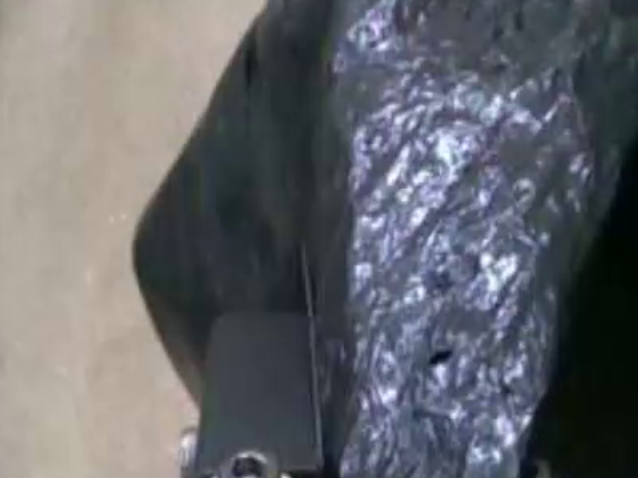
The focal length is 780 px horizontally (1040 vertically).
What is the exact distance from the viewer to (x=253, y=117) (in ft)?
0.45

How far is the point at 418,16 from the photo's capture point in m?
0.11

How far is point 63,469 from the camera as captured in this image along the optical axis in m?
0.54

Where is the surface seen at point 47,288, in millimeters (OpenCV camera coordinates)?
(-214, 29, 606)

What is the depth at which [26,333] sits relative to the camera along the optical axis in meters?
0.59

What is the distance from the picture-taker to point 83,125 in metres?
0.67

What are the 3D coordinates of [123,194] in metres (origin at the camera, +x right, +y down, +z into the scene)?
(-0.159, -0.027, 0.633)

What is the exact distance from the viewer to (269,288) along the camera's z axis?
133 millimetres

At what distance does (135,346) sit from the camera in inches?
22.41

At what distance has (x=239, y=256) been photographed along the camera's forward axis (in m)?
0.14

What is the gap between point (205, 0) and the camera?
71.4 centimetres
